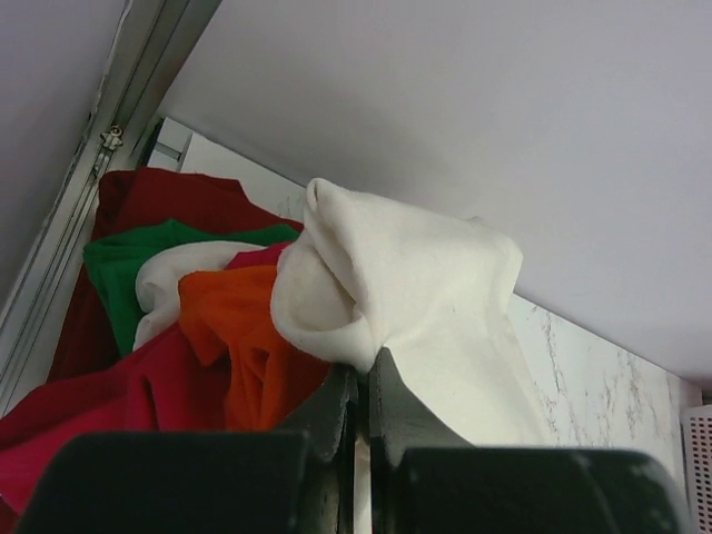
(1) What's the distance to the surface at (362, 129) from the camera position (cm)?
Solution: Measured from the camera, the surface at (362, 129) is 30.8 centimeters away.
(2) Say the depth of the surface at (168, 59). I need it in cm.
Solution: From the lens, the surface at (168, 59) is about 24.9 centimeters away.
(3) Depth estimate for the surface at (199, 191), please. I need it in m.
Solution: Along the camera's viewing axis, the surface at (199, 191) is 0.279 meters out.
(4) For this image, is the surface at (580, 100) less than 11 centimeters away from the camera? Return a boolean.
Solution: False
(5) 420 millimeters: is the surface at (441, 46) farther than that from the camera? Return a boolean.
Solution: False
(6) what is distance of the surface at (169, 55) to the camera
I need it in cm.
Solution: The surface at (169, 55) is at a depth of 24.6 centimeters.
